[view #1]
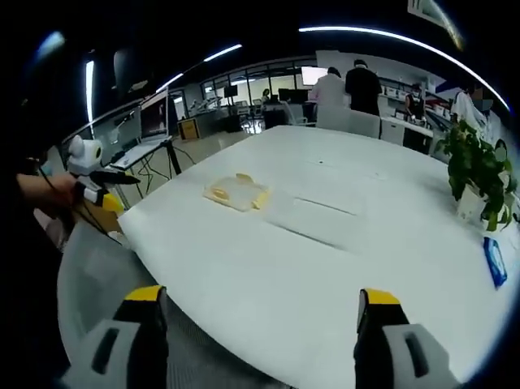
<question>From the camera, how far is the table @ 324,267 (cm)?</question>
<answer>26.2 cm</answer>
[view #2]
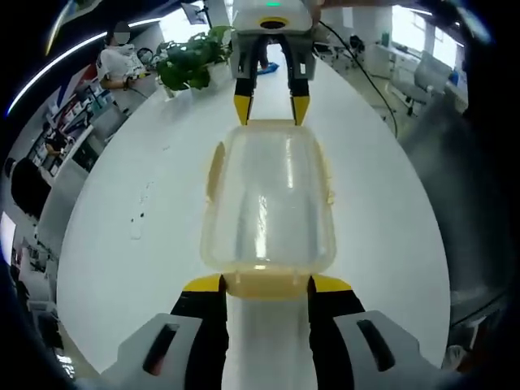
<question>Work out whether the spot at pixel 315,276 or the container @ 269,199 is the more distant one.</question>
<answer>The container @ 269,199</answer>
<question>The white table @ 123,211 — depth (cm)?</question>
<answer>31.8 cm</answer>
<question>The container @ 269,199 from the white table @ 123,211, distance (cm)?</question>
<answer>37.8 cm</answer>
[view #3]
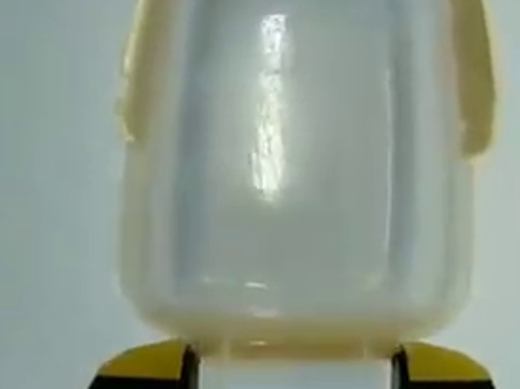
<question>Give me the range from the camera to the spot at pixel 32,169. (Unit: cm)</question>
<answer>19.2 cm</answer>
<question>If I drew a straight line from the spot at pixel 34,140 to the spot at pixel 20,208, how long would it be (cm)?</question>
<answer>3.8 cm</answer>
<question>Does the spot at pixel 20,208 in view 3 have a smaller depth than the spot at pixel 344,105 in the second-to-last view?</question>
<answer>Yes</answer>
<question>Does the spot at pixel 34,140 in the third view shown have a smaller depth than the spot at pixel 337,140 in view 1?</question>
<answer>Yes</answer>
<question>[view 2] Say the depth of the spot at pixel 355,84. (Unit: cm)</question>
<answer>208.7 cm</answer>
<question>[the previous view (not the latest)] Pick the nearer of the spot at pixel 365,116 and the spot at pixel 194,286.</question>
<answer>The spot at pixel 194,286</answer>
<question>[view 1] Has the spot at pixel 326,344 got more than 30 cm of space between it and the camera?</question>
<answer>No</answer>
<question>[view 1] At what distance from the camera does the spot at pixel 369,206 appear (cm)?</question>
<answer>36.1 cm</answer>
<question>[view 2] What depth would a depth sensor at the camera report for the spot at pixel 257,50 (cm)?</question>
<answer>15.1 cm</answer>
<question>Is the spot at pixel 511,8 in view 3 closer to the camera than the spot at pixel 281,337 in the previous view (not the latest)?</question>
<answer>No</answer>
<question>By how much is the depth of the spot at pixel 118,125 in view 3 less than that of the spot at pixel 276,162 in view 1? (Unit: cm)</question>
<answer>41.7 cm</answer>
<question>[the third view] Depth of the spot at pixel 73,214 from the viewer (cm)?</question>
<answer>19.0 cm</answer>
